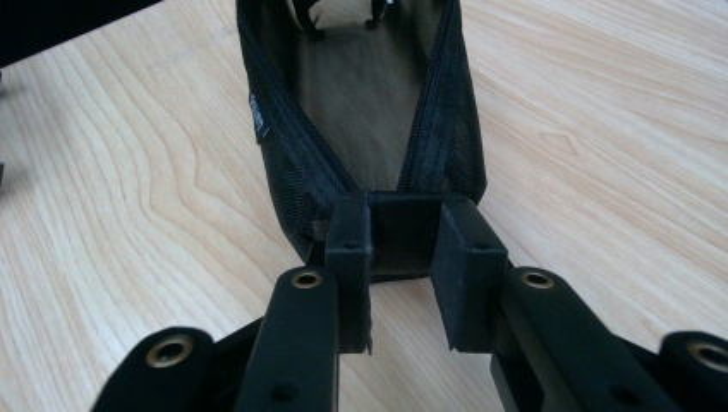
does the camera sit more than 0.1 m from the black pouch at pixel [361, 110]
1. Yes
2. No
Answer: 1
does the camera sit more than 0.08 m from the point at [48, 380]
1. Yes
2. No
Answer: 1
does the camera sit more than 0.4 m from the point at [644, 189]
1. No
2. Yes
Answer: 1
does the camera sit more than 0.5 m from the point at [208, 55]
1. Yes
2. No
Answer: 2
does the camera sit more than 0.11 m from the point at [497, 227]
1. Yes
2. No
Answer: 1
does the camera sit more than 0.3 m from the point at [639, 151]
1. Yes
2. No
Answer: 2
